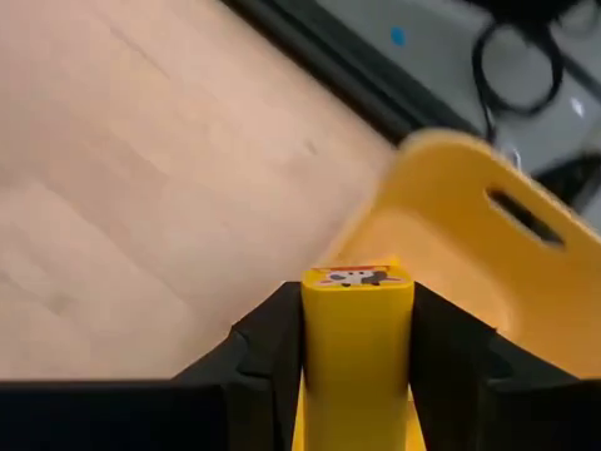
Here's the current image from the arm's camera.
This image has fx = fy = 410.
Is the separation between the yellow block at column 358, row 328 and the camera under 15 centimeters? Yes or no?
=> Yes.
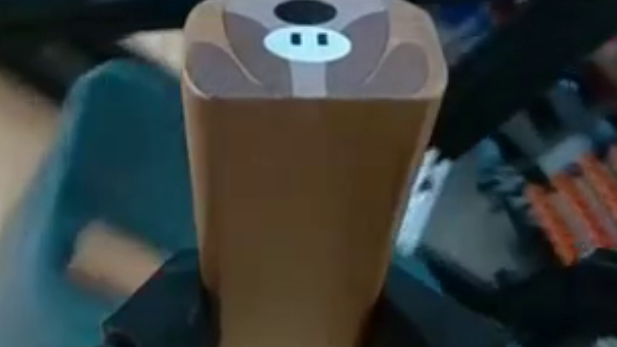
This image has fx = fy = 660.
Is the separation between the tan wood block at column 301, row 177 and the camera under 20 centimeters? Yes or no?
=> Yes.
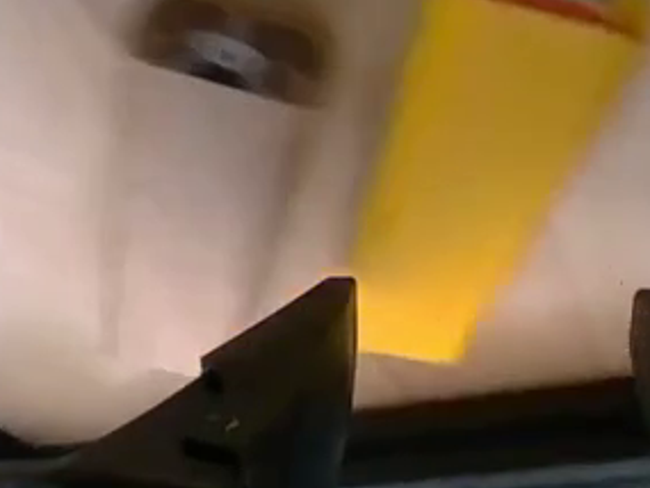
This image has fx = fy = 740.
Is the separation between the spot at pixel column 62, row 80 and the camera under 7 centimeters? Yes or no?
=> No.
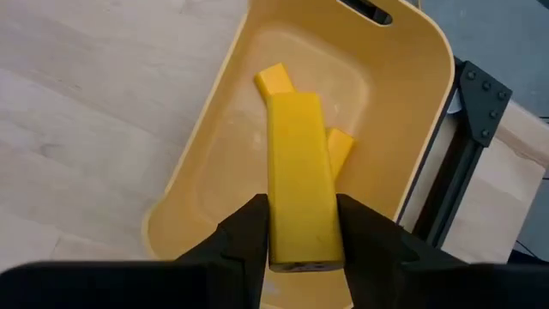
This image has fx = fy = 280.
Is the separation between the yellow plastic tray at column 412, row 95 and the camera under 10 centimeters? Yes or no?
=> No.
